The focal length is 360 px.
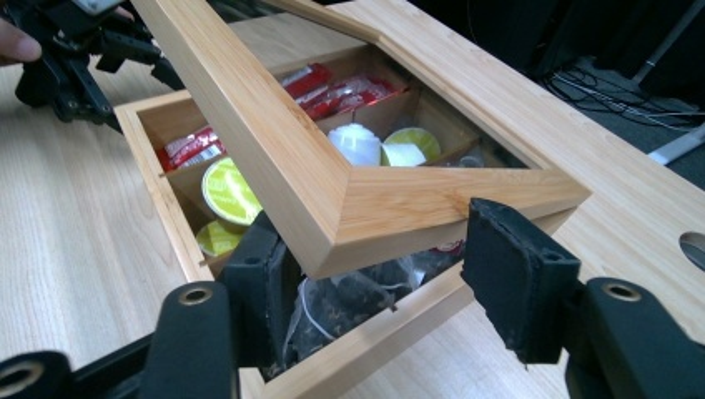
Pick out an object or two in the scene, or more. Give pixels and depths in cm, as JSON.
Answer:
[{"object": "lid", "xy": [275, 157], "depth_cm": 8.6}]

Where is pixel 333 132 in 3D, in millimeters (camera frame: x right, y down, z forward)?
(-13, -48, 261)

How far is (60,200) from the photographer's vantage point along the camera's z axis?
0.927ft

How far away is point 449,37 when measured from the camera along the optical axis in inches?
20.75

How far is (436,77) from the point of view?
0.983ft

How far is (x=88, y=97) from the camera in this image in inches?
11.01

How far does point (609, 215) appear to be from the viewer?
337 mm

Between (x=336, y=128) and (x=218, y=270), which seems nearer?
(x=218, y=270)

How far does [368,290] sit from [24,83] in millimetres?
360

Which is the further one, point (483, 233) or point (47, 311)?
point (47, 311)

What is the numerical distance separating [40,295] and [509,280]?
289mm

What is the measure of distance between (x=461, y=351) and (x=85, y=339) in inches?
9.40

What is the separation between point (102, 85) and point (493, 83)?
45.1 cm

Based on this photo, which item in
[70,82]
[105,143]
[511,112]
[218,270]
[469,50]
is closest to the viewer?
[218,270]

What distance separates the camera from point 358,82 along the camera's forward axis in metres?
0.32

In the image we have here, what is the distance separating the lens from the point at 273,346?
7.3cm

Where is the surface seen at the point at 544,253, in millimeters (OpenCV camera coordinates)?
(38, 11, 71)

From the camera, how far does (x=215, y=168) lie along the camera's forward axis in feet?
0.72
